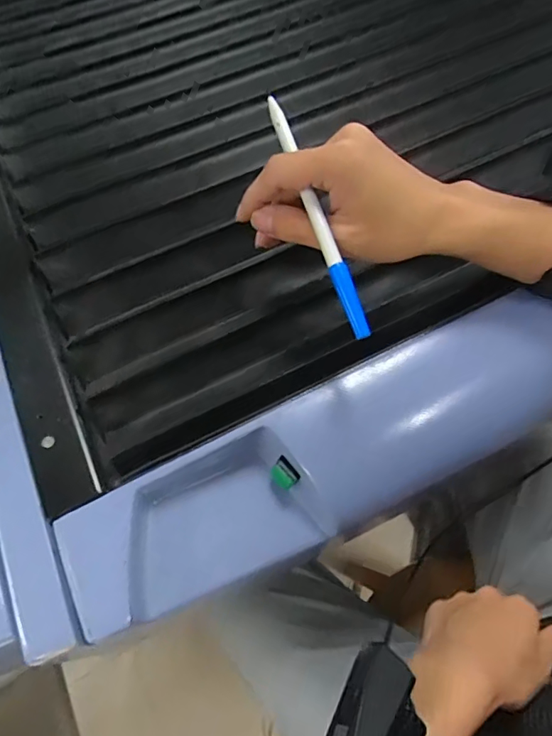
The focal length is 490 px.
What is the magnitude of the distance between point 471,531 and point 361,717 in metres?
0.323

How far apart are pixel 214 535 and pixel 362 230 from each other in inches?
8.66

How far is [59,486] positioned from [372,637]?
340 millimetres

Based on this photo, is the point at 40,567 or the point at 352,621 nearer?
the point at 40,567

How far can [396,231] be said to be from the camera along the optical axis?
300mm

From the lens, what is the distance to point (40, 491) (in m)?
0.316

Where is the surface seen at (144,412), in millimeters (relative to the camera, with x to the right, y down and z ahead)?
(-96, 32, 359)

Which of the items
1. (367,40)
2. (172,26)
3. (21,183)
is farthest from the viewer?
(172,26)

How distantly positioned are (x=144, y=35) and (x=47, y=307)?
0.396 meters

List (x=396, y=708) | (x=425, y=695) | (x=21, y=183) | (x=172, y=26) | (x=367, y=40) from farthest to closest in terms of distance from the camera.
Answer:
(x=172, y=26) > (x=367, y=40) > (x=21, y=183) > (x=425, y=695) > (x=396, y=708)

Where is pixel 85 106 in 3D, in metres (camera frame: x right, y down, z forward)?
(-0.190, -0.261, 0.484)

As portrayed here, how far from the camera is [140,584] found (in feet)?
1.023

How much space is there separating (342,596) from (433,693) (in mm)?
207

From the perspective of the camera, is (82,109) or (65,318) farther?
(82,109)

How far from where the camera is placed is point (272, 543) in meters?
0.335

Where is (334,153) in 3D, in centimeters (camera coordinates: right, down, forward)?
(3.4, -12.3, 27.7)

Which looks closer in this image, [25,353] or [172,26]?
[25,353]

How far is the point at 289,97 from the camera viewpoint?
46.2 centimetres

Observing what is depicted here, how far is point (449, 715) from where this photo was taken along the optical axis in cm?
30.1

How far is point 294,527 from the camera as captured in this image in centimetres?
33.7

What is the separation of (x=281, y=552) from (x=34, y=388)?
206 mm

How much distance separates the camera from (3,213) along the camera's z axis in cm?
42.8

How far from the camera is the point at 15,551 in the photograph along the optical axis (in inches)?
11.88
